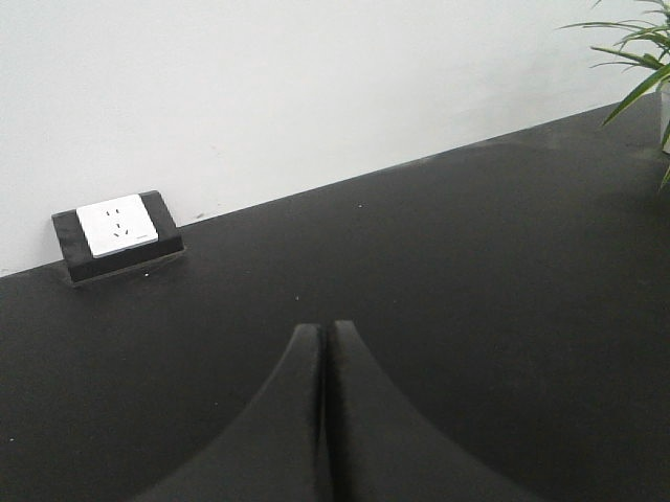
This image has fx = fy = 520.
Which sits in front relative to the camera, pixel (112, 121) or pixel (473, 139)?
pixel (112, 121)

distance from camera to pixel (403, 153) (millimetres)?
approx. 1014 mm

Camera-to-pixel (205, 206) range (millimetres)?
approx. 826 mm

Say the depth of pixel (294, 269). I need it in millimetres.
approx. 654 mm

